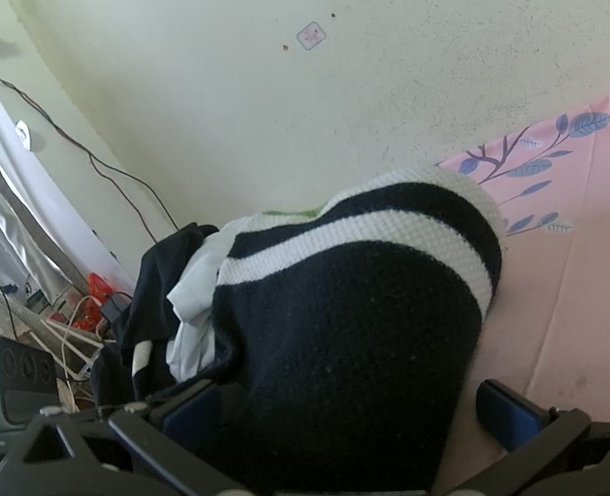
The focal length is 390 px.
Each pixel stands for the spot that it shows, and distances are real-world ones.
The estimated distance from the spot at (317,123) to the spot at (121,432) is 453 mm.
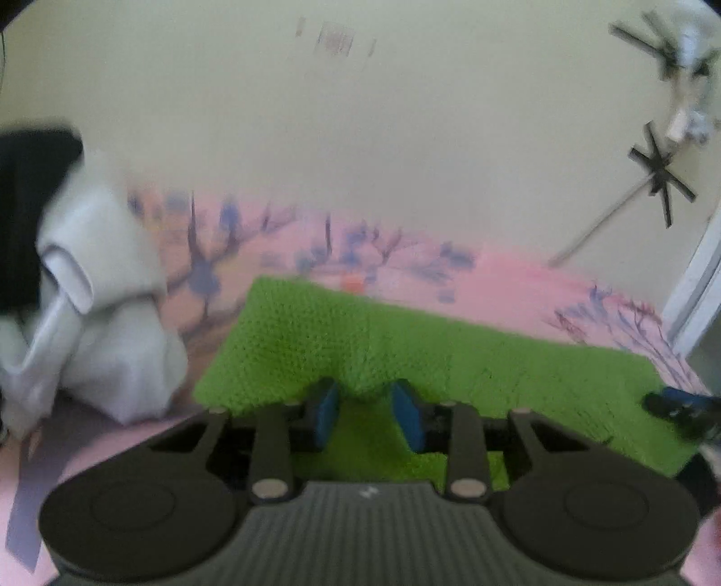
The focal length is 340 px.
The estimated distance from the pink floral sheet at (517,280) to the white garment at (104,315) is 469 mm.
